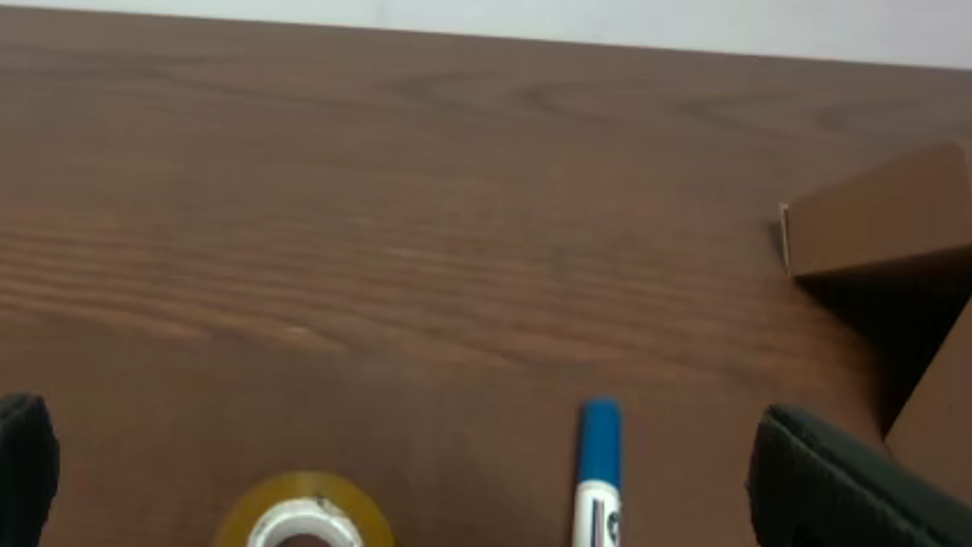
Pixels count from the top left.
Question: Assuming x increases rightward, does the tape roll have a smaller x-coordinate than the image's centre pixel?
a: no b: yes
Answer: b: yes

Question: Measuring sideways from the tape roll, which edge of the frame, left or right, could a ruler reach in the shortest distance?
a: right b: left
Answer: b: left

